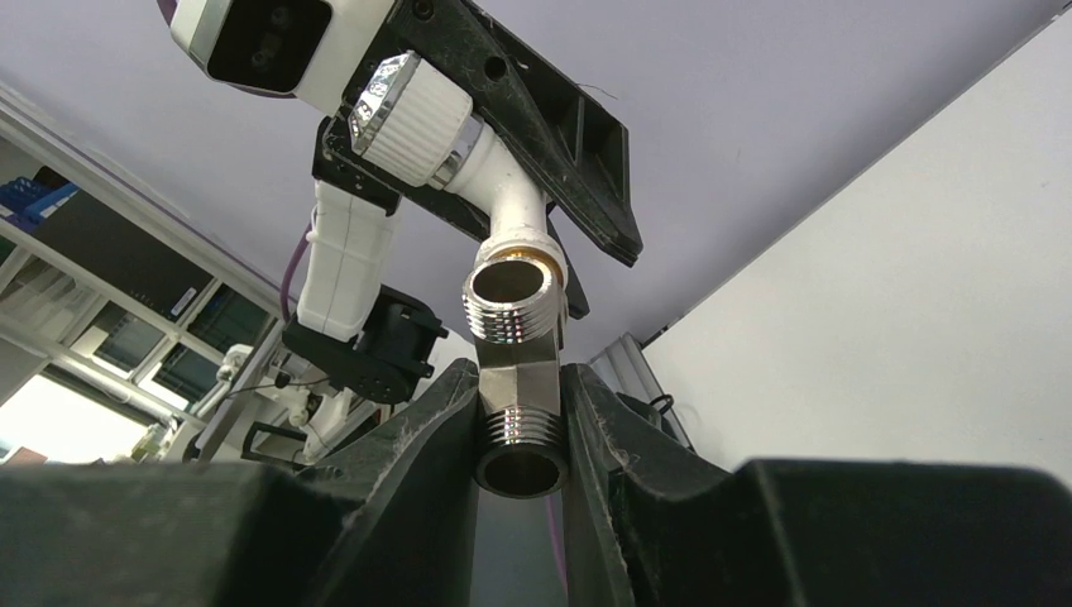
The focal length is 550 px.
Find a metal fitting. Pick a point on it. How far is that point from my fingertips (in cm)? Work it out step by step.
Where the fingertips would meet: pixel (522, 368), depth ≈ 14.9 cm
Metal fitting: pixel (511, 294), depth ≈ 12.6 cm
Ahead = object depth - fingertip depth = 12.6 - 14.9 = -2.3 cm
Right of the fingertips ≈ -0.2 cm
Down from the fingertips ≈ -2.0 cm
Total distance = sqrt(ahead^2 + right^2 + down^2) = sqrt((-2.3)^2 + (-0.2)^2 + (-2.0)^2) = 3.1 cm
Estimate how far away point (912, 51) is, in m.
0.693
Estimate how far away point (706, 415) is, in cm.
67.5
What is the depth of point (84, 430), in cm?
254.8
